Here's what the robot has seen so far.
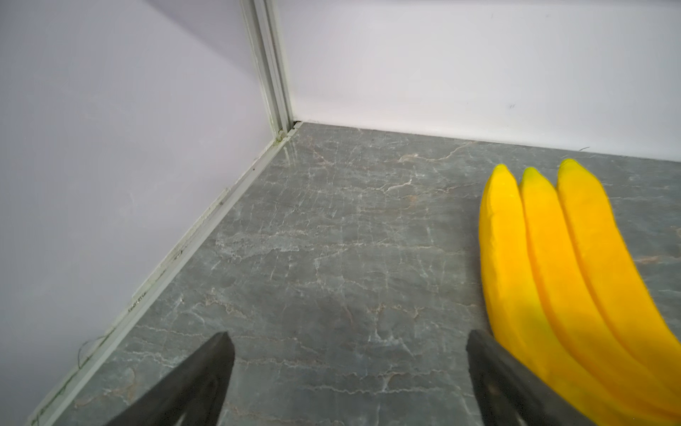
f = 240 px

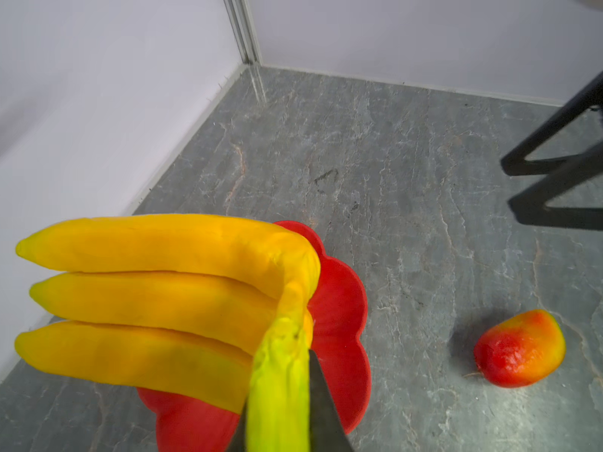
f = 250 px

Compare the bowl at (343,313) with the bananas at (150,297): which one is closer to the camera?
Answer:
The bananas
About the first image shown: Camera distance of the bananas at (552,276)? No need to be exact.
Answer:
19 cm
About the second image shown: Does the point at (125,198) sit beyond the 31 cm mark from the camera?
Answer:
Yes
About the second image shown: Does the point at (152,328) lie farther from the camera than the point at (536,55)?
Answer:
No
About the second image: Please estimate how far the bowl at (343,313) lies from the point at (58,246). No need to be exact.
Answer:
25 cm
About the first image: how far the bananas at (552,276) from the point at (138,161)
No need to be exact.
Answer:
41 cm
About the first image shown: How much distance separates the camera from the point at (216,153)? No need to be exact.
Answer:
36 cm
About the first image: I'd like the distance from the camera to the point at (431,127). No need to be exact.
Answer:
41 cm
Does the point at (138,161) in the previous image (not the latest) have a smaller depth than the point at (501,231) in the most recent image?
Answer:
Yes
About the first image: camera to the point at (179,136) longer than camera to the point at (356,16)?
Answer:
No
